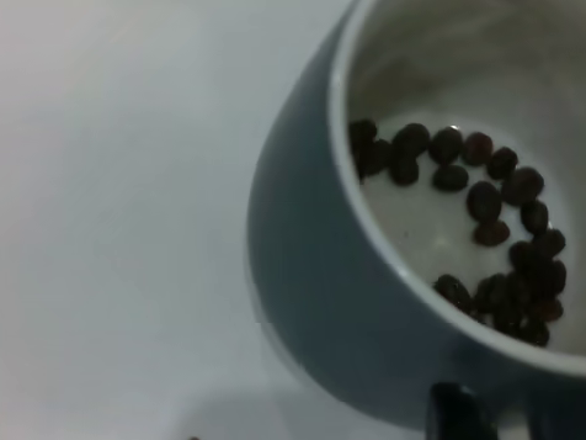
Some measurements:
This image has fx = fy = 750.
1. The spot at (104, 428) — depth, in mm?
180
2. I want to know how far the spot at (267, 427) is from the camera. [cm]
18.6
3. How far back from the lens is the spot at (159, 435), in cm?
18.2
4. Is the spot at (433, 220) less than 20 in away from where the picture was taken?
Yes
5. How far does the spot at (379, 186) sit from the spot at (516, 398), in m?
0.091
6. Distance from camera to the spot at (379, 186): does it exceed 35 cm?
No
